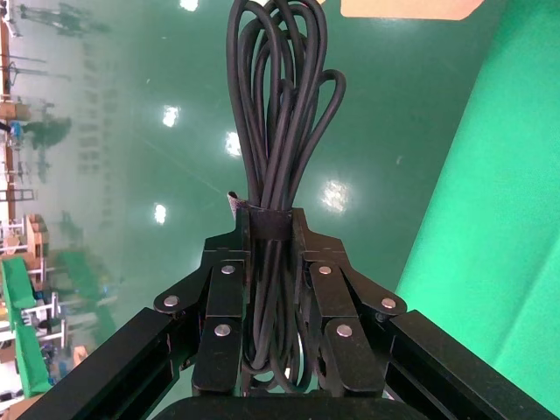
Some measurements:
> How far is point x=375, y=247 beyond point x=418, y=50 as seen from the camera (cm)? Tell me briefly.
Looks like 7.3 centimetres.
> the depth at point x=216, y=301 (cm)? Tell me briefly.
Approximately 10.4 centimetres.
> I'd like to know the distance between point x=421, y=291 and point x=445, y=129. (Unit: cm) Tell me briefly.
Estimated: 18.0 centimetres.
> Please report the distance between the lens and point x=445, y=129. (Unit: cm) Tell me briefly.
Somewhere near 40.0 centimetres.
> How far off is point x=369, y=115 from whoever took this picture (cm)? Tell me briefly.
45.4 centimetres.
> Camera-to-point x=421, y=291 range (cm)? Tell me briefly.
Somewhere near 44.1 centimetres.
